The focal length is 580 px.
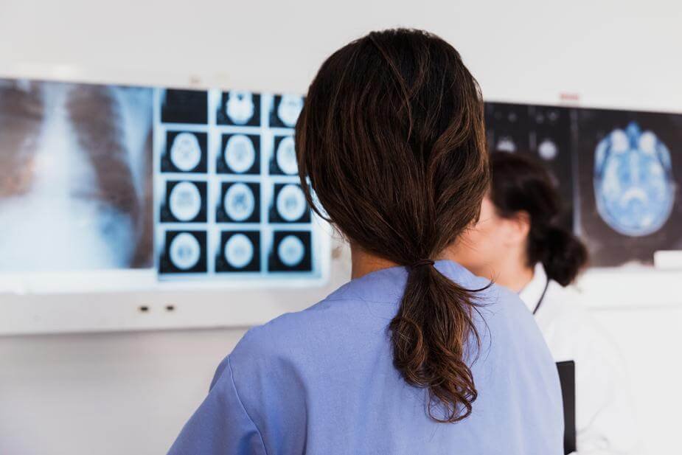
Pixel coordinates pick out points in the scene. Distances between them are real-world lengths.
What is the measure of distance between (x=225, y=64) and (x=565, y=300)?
2.89 ft

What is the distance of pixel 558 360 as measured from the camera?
100cm

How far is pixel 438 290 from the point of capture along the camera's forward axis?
1.91 feet

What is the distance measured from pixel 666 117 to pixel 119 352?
1.54 metres

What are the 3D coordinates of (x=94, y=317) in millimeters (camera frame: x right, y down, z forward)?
(-506, 185, 1191)

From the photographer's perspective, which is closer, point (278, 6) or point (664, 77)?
point (278, 6)

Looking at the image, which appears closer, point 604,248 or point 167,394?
point 167,394

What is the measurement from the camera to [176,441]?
1.94ft

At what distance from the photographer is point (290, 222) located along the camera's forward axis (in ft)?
4.32

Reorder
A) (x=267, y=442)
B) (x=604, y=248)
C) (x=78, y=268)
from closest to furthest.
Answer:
(x=267, y=442) → (x=78, y=268) → (x=604, y=248)

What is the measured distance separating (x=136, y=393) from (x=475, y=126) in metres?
0.98

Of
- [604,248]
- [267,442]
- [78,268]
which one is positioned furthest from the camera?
[604,248]

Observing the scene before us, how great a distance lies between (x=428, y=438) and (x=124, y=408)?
90 cm

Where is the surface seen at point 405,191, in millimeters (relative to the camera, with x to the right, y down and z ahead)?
(64, -36, 576)

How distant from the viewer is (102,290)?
119 centimetres

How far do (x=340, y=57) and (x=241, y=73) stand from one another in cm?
77

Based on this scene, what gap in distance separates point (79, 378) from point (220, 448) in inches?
32.0

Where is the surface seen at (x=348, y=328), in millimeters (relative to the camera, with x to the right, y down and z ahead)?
(7, 97, 556)

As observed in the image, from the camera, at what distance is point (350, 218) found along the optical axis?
0.59 meters

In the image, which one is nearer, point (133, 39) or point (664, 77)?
point (133, 39)

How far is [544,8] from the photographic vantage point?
1.54 m

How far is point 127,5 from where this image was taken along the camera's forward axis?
1.25 metres

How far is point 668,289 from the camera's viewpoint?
5.23 feet
